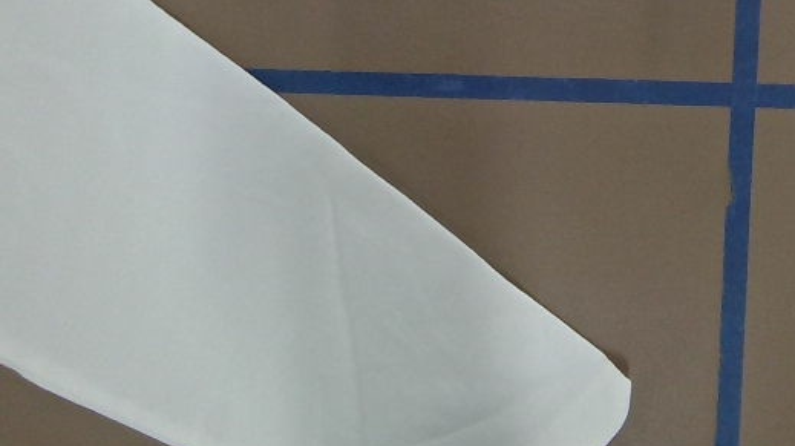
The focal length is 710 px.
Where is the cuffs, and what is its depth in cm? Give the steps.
Location: (307, 304)
Opposite edges: (114, 419), (328, 135)
Apparent size = sqrt((328 - 114)^2 + (419 - 135)^2) = 356 px
True size ≈ 15.7 cm
Depth = focal length * true size / apparent size = 710 * 15.7 / 356 = 31.3 cm
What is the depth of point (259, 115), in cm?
30.0
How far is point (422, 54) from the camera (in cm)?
29.7
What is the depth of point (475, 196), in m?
0.299
